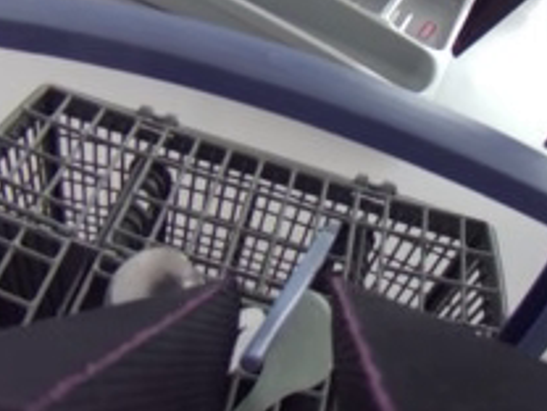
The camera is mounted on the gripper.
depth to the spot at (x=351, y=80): 137 millimeters
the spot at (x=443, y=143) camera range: 135 millimeters
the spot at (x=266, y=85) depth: 134 millimeters
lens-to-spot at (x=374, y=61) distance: 523 millimeters
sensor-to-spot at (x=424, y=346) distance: 68 millimeters
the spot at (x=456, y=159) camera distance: 135 millimeters
